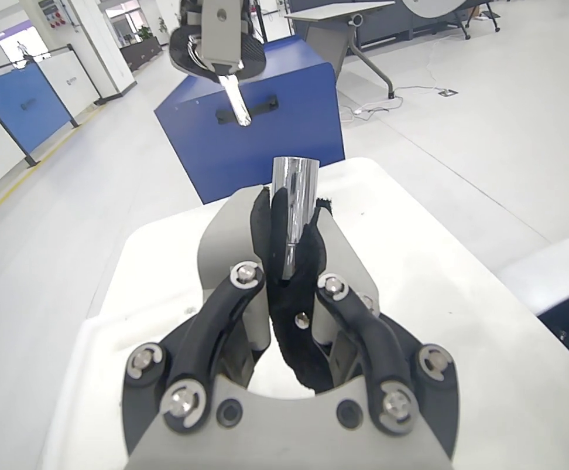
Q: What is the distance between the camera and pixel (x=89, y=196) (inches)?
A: It's about 92.2 inches away.
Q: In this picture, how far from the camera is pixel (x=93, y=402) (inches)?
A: About 13.5 inches from the camera.
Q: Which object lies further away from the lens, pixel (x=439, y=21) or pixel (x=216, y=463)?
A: It's pixel (x=439, y=21).
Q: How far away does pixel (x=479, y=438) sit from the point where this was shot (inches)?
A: The camera is 9.8 inches from pixel (x=479, y=438).
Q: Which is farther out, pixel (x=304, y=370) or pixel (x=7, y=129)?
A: Pixel (x=7, y=129) lies farther out.
